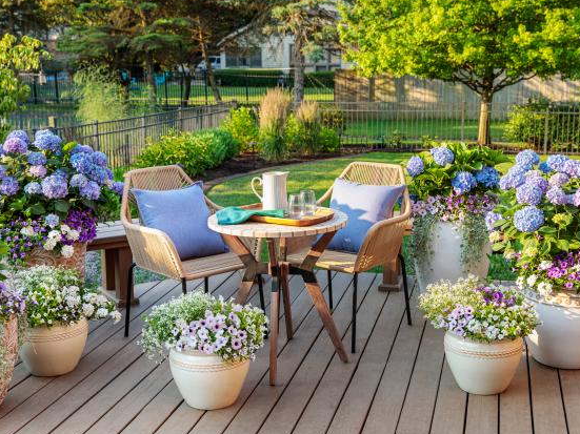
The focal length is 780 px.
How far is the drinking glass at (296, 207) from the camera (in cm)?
458.2
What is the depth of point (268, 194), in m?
4.76
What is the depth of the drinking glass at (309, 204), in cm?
460.5
